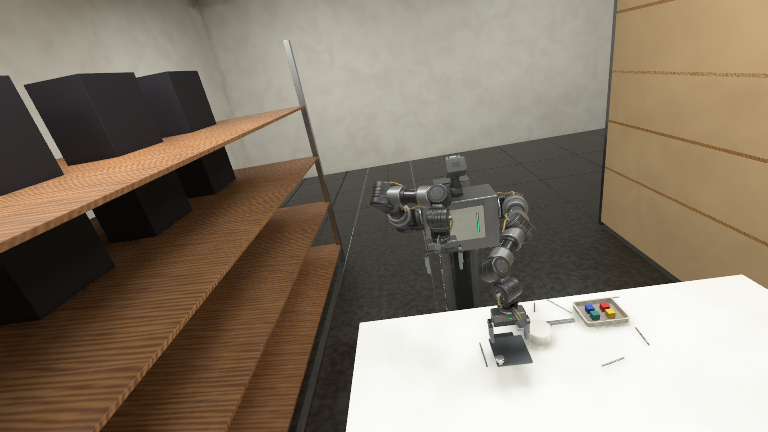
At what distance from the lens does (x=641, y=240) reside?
2950 mm

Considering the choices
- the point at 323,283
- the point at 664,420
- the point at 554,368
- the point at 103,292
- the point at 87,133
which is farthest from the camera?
the point at 323,283

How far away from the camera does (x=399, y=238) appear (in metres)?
4.105

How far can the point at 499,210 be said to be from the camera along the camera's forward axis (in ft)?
5.293

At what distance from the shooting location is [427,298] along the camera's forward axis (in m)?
2.984

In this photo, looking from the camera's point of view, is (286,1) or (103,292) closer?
(103,292)

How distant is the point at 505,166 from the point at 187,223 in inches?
196.42

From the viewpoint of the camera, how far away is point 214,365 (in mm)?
1654

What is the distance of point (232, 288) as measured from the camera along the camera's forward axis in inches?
90.09

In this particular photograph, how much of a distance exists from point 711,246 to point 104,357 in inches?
126.97

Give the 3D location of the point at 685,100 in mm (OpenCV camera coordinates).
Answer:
(1980, -758, 2277)

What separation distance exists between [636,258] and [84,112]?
3988 mm

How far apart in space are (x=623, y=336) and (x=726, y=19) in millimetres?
1930

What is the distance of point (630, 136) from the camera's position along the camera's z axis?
2.885m

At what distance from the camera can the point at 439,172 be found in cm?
616.7

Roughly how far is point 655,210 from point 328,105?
18.604ft

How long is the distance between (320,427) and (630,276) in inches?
101.65

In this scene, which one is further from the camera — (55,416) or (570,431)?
(570,431)

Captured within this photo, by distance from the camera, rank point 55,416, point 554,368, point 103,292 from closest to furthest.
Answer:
point 55,416, point 554,368, point 103,292

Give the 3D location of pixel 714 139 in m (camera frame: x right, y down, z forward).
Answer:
(2.010, -0.465, 2.108)

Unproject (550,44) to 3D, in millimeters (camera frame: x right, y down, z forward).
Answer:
(3046, -3138, 6344)

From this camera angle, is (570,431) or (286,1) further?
(286,1)

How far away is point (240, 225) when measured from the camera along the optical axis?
195.6cm
